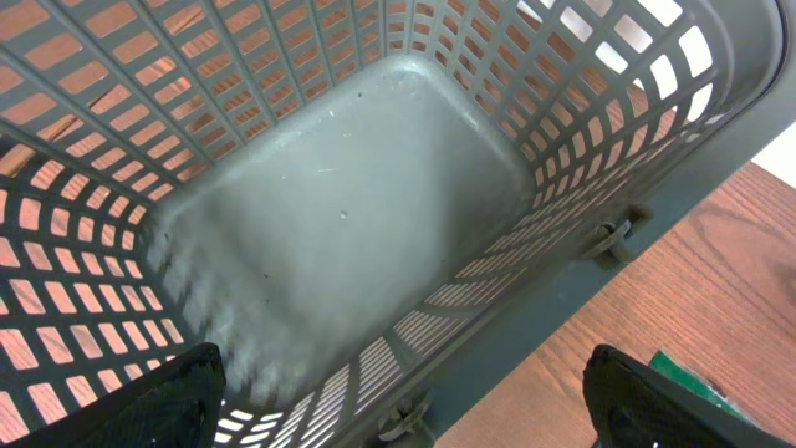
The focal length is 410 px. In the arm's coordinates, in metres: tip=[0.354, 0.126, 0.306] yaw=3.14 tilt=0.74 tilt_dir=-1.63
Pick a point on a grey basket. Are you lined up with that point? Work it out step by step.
Grey basket: pixel (399, 199)
Spot straight below the gripper: (380, 349)
Offset right in the picture ~ 0.016 m
Offset up in the picture ~ 0.144 m
Picture right, in the arm's axes = (cos(yaw), sin(yaw)) = (cos(3.14), sin(3.14)) = (-1.000, 0.002)
Picture up, in the arm's axes = (-sin(yaw), cos(yaw)) = (-0.002, -1.000)
Move = offset right * picture right + offset up * picture up = 0.016 * (-1.000, 0.002) + 0.144 * (-0.002, -1.000) = (-0.016, -0.144) m
New position = tip + move = (0.354, 0.126) + (-0.016, -0.144) = (0.338, -0.018) m
Length of the move = sqrt((-0.016)**2 + (-0.144)**2) = 0.145 m
Lined up (within 0.02 m)? 0.145 >= 0.02, so no
